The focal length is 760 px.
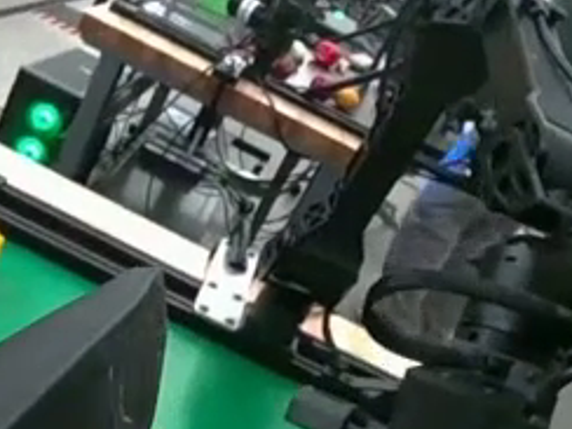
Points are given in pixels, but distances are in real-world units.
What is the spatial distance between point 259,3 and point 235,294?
0.958 metres

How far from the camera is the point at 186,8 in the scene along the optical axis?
86.00 inches

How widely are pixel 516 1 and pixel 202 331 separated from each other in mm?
446

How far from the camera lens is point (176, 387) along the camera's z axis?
27.20 inches

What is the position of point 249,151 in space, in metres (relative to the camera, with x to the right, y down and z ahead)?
(-0.158, -0.282, 3.360)

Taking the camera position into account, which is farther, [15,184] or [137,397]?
[15,184]

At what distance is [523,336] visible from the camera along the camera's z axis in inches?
14.57

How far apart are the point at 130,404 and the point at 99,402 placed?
1.1cm

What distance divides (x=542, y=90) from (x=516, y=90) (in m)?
0.015

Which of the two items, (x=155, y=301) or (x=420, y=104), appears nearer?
(x=155, y=301)

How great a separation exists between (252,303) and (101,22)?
44.66 inches

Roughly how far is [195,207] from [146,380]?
9.291ft

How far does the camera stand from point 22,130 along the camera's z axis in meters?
2.338

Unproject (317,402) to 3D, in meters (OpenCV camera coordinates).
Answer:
(0.016, 0.094, 0.388)

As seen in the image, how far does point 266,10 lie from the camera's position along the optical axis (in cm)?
163.4

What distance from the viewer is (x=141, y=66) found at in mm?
1786

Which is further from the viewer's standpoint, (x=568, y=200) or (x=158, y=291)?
(x=568, y=200)

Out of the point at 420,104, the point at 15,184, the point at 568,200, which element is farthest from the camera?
the point at 15,184

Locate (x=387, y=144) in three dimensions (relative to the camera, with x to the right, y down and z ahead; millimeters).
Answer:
(91, -63, 674)

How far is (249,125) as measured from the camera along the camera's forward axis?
5.937 feet

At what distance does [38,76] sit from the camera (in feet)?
7.420

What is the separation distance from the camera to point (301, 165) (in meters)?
3.065

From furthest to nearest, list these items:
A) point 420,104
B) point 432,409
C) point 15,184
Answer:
1. point 15,184
2. point 420,104
3. point 432,409
